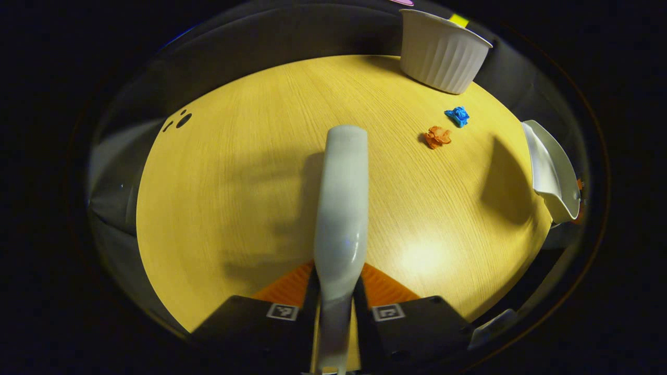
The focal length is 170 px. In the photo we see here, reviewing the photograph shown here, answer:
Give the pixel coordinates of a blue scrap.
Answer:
(458,115)

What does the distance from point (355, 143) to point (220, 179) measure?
0.200 metres

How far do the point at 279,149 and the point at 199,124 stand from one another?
0.838 ft

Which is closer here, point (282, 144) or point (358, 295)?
point (358, 295)

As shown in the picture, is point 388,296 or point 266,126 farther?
point 266,126

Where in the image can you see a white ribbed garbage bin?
[443, 52]

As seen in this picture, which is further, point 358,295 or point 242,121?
point 242,121

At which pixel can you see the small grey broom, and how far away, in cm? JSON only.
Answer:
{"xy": [341, 208], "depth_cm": 10.5}

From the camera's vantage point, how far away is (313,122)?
231 mm

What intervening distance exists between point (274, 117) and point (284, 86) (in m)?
0.122

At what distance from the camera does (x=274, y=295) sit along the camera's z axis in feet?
0.254

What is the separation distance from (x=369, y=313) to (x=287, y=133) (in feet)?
0.807

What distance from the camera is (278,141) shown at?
0.217 m

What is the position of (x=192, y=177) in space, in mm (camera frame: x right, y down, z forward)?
(-243, -28, 210)

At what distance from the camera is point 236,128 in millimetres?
234

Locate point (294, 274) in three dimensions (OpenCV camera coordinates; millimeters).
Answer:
(-28, 68, 104)

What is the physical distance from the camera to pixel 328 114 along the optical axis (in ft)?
0.783

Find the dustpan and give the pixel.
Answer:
[550, 169]

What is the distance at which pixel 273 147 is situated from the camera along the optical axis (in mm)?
214

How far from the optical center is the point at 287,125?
228 mm

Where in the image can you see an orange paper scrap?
[437,137]

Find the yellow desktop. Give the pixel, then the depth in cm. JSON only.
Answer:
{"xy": [234, 198], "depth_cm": 19.3}

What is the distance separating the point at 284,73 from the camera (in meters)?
0.296
